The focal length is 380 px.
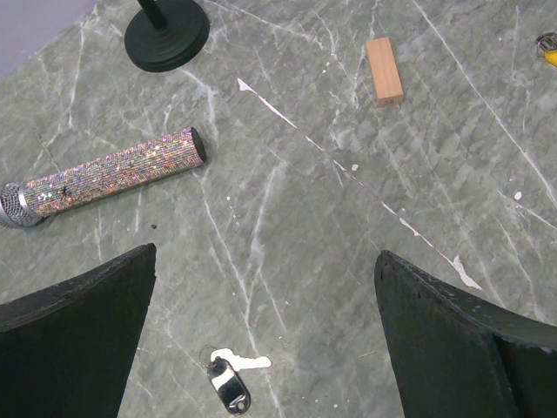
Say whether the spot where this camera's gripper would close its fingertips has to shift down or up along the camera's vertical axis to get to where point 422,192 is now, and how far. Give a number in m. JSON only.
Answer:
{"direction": "up", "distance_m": 0.034}

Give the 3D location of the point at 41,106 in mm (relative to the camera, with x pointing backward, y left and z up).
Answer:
(-484, 307, 132)

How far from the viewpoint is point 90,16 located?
0.526m

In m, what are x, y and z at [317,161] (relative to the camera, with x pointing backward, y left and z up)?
(-0.374, -0.038, 0.047)

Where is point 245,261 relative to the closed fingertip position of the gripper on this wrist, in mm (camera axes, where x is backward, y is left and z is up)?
(-204, 25, -31)

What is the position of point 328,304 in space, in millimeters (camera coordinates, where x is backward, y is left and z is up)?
(-324, -43, -82)

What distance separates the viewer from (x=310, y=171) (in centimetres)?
37.2

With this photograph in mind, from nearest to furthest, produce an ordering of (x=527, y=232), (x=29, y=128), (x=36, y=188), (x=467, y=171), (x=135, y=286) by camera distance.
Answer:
(x=135, y=286), (x=527, y=232), (x=467, y=171), (x=36, y=188), (x=29, y=128)

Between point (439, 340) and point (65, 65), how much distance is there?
57.1 centimetres

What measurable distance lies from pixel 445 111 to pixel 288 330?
255 mm

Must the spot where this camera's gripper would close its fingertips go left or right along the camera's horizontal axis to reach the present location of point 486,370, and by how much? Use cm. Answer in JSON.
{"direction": "right", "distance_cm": 4.4}

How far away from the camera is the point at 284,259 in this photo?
0.347 meters

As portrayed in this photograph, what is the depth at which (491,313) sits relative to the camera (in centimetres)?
8.5

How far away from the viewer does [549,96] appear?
1.142ft

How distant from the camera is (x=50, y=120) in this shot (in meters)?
0.471

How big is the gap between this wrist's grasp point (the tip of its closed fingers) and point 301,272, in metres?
0.195

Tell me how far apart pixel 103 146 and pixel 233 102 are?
6.40 inches

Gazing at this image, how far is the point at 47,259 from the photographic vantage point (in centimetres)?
40.0

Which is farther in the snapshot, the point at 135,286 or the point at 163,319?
the point at 163,319

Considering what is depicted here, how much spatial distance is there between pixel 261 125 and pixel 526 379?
368 millimetres

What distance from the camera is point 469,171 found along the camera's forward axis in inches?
13.34

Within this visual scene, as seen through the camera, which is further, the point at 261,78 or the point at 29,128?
the point at 29,128

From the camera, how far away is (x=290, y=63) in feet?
1.392

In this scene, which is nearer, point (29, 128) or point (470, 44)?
point (470, 44)

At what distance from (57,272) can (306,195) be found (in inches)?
10.76

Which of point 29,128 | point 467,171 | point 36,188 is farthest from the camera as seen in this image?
point 29,128

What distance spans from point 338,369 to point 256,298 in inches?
3.62
